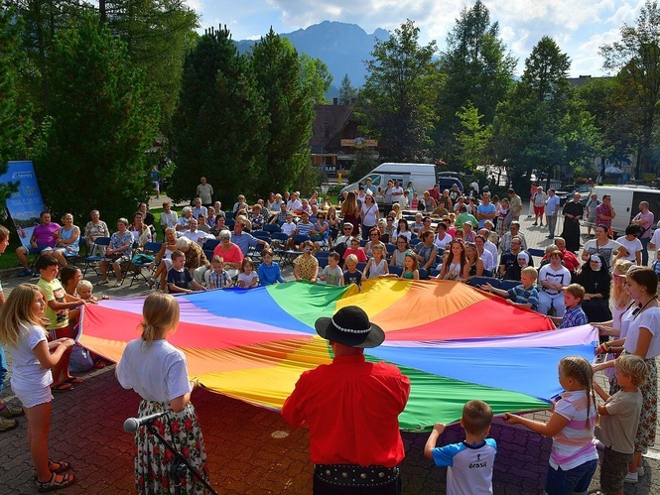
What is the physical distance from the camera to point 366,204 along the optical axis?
48.5ft

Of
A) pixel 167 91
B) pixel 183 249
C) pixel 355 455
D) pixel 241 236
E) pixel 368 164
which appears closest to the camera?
pixel 355 455

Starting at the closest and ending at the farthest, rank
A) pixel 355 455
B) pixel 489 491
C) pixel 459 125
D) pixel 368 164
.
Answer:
pixel 355 455, pixel 489 491, pixel 368 164, pixel 459 125

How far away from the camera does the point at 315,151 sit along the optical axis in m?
58.3

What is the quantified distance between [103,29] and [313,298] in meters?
11.7

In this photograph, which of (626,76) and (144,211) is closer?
(144,211)

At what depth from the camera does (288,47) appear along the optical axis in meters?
25.7

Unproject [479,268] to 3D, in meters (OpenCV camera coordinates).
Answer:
(2.66, 0.37, 9.38)

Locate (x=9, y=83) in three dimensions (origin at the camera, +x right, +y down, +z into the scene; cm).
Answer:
(-771, -394, 1307)

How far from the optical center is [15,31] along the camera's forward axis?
13.6 meters

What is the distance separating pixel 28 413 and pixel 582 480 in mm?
4418

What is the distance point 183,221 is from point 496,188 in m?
25.7

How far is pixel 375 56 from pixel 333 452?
129ft

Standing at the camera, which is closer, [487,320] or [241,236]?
[487,320]

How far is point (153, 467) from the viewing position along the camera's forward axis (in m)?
3.81

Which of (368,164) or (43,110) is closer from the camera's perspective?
(43,110)

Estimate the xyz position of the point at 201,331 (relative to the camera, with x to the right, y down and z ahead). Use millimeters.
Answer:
(-1486, 981, 6245)

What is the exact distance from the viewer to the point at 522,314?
6.84 meters

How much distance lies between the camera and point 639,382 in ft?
13.3

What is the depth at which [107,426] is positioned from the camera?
5802 mm

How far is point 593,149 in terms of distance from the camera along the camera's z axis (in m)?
34.6

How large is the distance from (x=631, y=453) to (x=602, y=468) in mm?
286

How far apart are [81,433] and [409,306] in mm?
4207
